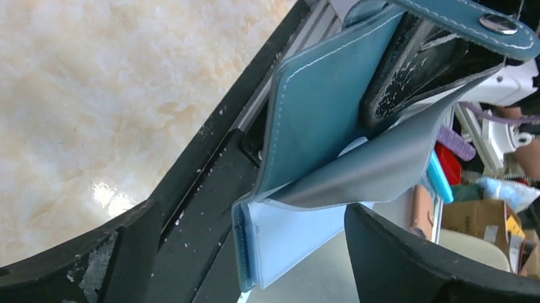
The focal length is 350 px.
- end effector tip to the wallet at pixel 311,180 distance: 3.1 centimetres
